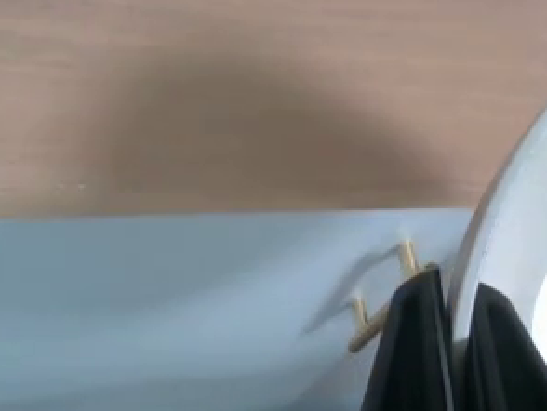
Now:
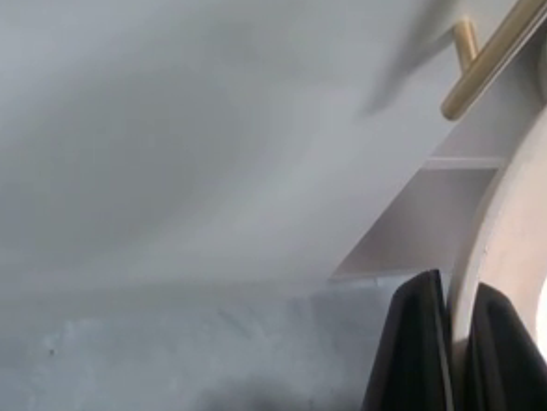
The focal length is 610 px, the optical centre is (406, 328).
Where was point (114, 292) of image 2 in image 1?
out of view
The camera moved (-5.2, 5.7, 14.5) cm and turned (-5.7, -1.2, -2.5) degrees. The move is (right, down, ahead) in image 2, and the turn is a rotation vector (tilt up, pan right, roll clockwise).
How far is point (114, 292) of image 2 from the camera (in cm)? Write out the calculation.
In image 1: out of view, so can't triangulate
Depth ≈ 55.3 cm
